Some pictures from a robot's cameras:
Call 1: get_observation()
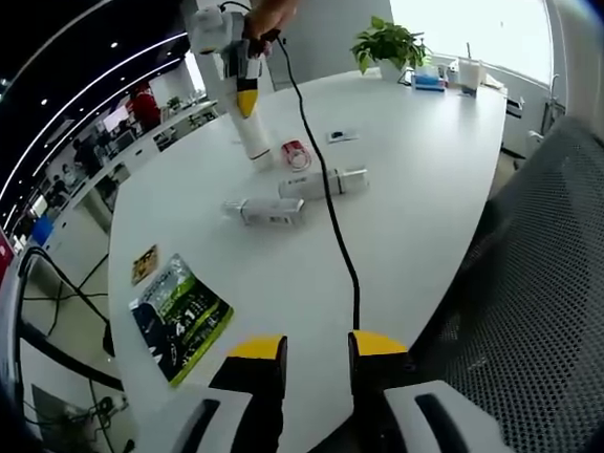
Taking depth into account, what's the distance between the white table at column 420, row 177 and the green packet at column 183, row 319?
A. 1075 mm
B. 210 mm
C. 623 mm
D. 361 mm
D
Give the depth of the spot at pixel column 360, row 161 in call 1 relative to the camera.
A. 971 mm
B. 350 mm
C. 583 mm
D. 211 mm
B
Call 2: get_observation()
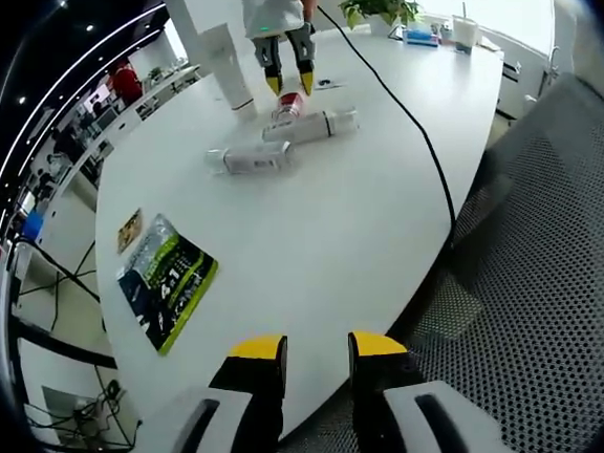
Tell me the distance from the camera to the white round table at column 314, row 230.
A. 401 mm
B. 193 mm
B
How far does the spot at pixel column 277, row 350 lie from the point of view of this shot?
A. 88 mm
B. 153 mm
A
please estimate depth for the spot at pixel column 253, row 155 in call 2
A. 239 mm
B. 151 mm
A
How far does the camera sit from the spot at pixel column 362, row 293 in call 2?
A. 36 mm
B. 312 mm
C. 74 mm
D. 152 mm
D
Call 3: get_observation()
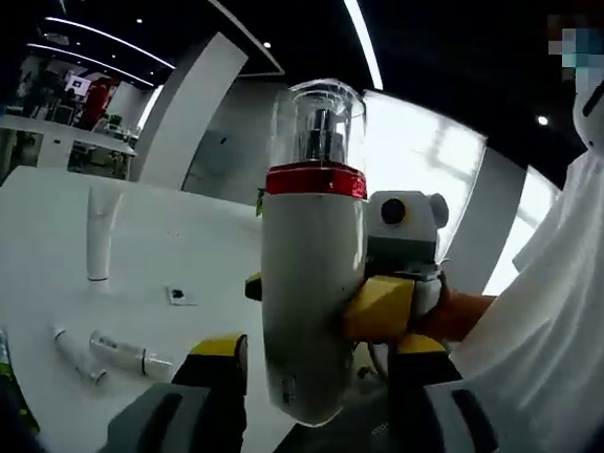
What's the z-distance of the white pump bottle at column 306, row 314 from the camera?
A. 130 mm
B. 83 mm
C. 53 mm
B
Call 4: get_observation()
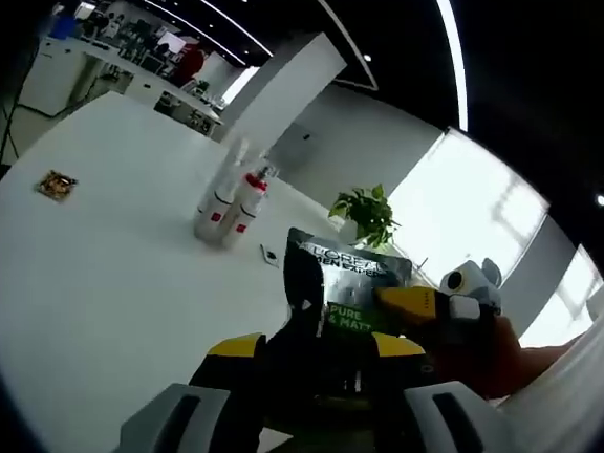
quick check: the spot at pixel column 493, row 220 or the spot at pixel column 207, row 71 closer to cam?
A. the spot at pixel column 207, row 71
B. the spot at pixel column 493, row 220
B
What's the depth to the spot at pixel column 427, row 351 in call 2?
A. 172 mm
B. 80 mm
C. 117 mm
C
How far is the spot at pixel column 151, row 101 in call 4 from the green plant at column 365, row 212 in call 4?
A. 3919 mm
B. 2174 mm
B
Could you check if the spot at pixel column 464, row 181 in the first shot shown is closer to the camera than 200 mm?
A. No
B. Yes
A
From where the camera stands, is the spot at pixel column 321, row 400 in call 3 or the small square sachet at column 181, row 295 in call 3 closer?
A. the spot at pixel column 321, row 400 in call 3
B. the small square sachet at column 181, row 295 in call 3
A
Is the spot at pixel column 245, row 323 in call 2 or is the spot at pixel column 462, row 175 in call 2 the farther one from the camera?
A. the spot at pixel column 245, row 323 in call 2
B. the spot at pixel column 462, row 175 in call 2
B
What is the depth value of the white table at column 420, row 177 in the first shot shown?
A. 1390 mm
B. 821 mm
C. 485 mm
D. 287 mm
D
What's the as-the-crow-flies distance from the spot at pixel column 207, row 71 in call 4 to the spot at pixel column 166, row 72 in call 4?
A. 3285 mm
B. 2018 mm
B
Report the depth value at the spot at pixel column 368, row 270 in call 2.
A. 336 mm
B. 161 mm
B
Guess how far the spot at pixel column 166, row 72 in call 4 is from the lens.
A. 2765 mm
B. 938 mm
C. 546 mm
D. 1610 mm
A
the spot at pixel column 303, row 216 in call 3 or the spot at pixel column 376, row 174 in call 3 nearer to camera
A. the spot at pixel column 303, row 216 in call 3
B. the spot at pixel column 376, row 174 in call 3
A
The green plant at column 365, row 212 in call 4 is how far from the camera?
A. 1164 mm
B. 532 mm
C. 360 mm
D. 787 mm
A
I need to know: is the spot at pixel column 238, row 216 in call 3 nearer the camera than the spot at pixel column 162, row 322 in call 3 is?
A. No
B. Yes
A
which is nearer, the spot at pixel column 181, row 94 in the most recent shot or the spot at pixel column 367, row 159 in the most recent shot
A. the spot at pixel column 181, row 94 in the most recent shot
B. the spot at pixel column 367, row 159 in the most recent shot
A
